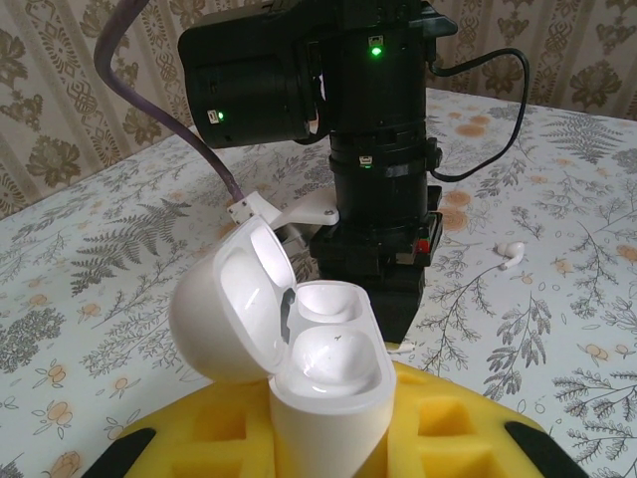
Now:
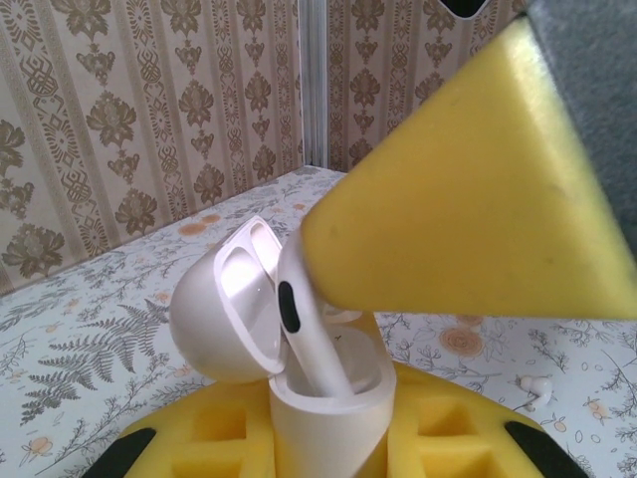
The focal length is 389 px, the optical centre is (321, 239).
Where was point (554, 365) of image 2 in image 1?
[531, 235]
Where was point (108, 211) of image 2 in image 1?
[116, 122]
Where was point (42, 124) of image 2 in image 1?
[38, 33]
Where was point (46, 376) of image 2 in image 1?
[85, 262]
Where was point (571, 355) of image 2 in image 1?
[548, 225]
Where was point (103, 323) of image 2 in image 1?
[126, 219]
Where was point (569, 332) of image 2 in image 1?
[549, 207]
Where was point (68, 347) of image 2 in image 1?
[99, 239]
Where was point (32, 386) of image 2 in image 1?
[75, 269]
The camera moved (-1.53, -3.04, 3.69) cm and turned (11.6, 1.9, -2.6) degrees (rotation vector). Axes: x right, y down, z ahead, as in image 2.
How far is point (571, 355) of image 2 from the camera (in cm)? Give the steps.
Same point in image 1: (548, 225)
Lens distortion: small
Without the rotation = (548, 225) rotated by (-11.6, -1.9, 2.6) degrees = (533, 314)
Disparity in y = 314 - 355 = -41 px
Pixels from centre = 314 - 239 = 75 px
Depth = (focal length × move down - pixels from centre × move ahead) / disparity = (389 × (-3.04) - 75 × 3.69) / (-41) = (-1182.56 - 276.75) / (-41) = -1459.31 / (-41) = 35.6 cm
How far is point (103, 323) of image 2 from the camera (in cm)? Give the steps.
Same point in image 1: (126, 219)
Lens distortion: small
Without the rotation = (126, 219) rotated by (-11.6, -1.9, 2.6) degrees = (107, 289)
Disparity in y = 289 - 323 = -34 px
Pixels from centre = 289 - 239 = 50 px
Depth = (focal length × move down - pixels from centre × move ahead) / disparity = (389 × (-3.04) - 50 × 3.69) / (-34) = (-1182.56 - 184.5) / (-34) = -1367.06 / (-34) = 40.2 cm
